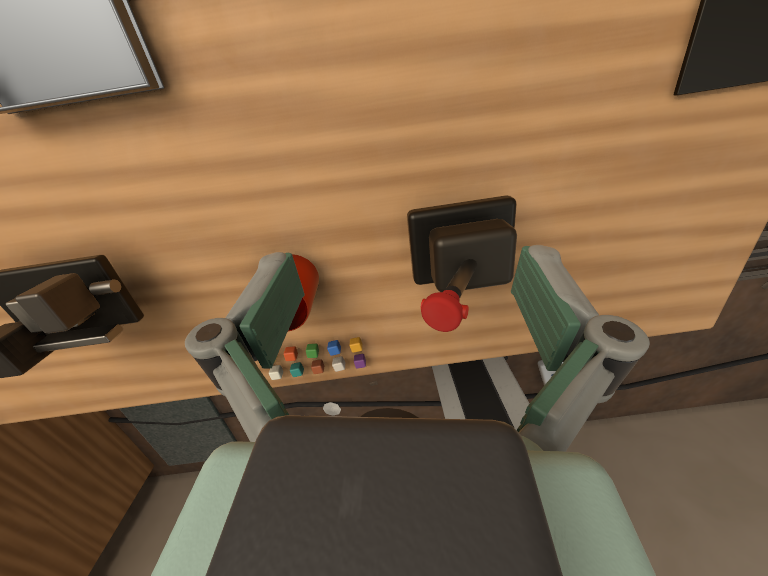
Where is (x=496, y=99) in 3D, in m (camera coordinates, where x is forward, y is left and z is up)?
(0.357, -0.132, 0.222)

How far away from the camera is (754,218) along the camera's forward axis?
1.471ft

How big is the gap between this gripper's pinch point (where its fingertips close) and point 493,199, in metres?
0.269

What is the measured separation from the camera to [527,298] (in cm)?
11.9

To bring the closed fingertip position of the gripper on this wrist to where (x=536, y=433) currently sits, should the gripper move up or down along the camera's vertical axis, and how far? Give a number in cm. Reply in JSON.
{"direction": "down", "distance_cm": 4.3}

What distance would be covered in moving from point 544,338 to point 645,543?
2.091 meters

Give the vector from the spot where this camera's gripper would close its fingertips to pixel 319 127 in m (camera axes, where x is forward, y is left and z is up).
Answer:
(0.226, 0.086, 0.184)

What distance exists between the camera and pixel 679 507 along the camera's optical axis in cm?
149.9

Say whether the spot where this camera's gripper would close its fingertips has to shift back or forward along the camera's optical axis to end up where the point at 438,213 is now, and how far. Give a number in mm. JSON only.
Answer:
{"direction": "forward", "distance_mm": 218}

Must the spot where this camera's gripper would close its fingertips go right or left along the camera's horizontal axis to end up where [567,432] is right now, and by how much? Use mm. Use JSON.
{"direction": "right", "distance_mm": 35}

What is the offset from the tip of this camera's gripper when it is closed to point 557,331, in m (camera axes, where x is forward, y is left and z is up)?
(-0.039, -0.047, -0.022)

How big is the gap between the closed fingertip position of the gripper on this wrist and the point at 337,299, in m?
0.359

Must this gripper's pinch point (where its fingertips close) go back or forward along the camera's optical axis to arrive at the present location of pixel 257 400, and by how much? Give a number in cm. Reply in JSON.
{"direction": "back", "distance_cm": 5.8}

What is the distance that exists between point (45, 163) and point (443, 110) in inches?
19.10

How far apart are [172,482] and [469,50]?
2672 mm

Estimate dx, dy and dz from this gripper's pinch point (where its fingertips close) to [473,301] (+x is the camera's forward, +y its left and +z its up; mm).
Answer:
(362, -138, -30)

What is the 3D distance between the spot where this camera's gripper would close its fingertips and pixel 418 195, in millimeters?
299

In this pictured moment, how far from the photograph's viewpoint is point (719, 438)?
1.745 m

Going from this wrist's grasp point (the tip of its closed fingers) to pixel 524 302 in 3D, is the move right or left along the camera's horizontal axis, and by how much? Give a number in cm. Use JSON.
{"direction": "right", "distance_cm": 4.8}

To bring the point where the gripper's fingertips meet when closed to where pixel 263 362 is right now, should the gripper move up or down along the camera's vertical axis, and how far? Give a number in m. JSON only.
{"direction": "down", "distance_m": 0.035}
